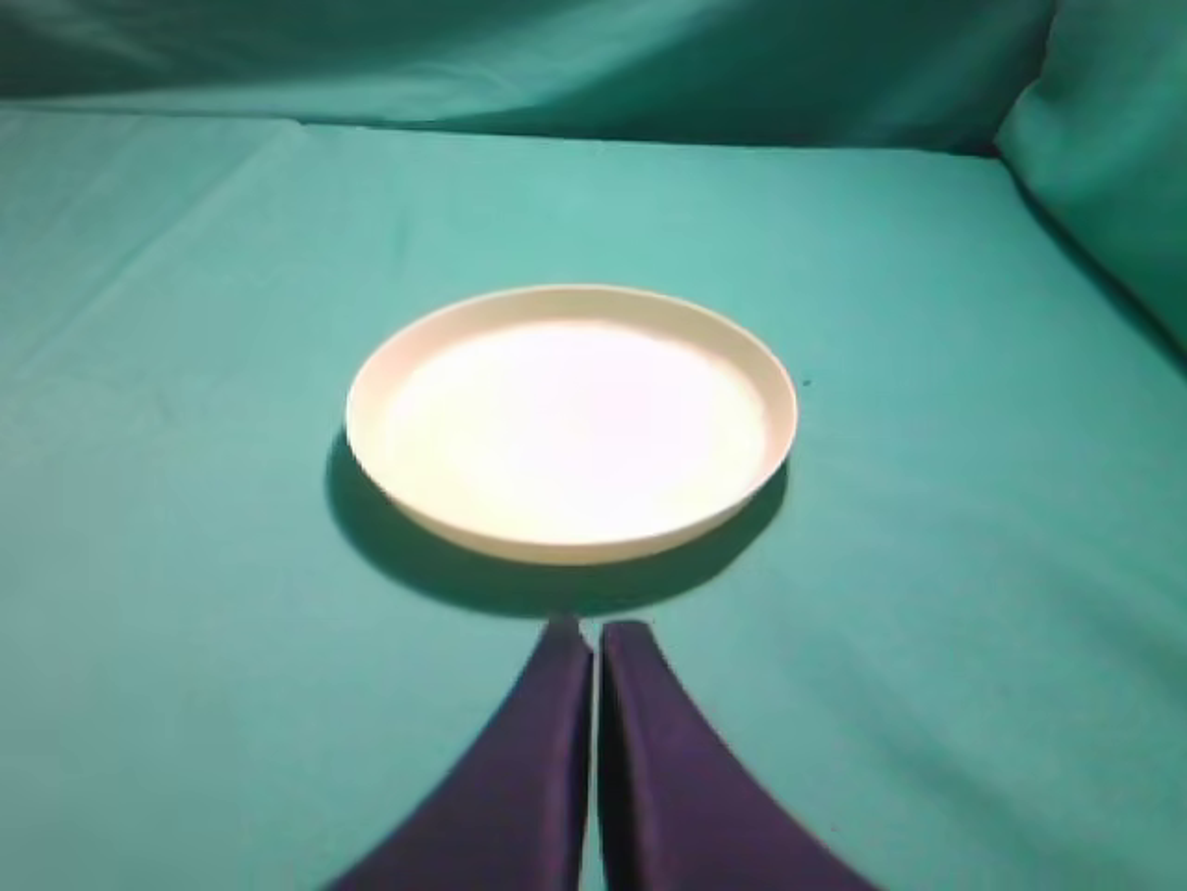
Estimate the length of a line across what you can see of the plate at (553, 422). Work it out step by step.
Real size ~ 18.0 cm
Edge pixels: (345, 424), (796, 424)
Size in the image = 796 - 345 = 451 px
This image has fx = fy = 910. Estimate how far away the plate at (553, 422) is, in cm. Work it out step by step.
Depth = focal length * real size / size in the image = 910 * 18.0 / 451 = 36.3 cm
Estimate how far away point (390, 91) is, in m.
0.719
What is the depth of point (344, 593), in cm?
31.6
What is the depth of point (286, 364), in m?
0.435
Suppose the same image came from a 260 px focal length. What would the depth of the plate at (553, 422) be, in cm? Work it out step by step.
Depth = focal length * real size / size in the image = 260 * 18.0 / 451 = 10.4 cm
